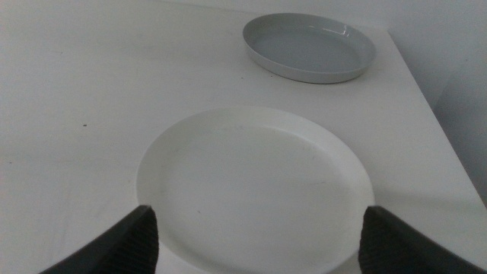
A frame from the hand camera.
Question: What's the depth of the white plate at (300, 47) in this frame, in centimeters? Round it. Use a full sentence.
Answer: Looking through the camera, the white plate at (300, 47) is about 51cm away.

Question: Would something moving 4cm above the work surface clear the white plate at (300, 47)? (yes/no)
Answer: yes

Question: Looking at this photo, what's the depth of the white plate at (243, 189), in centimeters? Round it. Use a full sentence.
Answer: The white plate at (243, 189) appears at a camera distance of 29cm.

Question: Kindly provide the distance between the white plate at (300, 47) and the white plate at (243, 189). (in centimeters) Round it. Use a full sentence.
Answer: The white plate at (300, 47) and the white plate at (243, 189) sit about 30cm from each other.

